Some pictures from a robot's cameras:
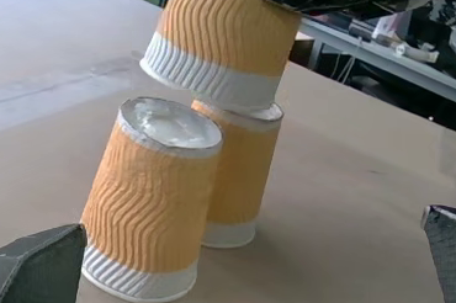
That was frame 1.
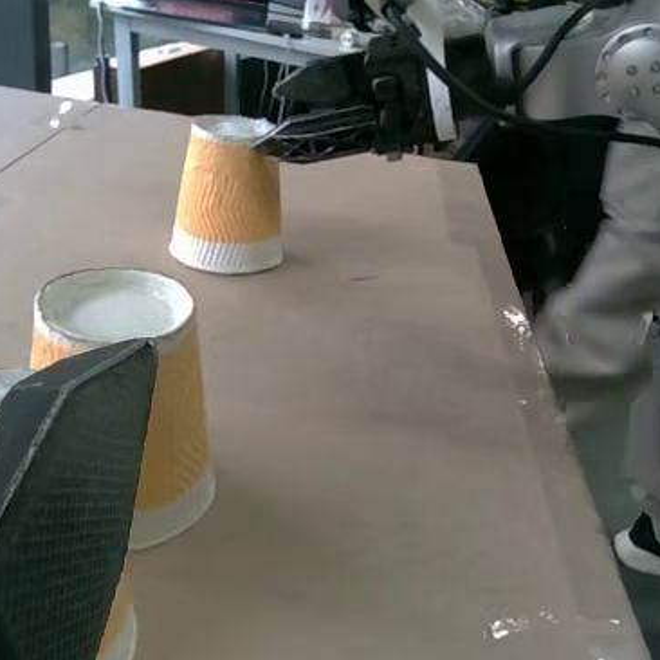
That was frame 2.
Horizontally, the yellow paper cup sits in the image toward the left.
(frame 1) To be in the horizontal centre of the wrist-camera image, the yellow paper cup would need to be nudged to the right.
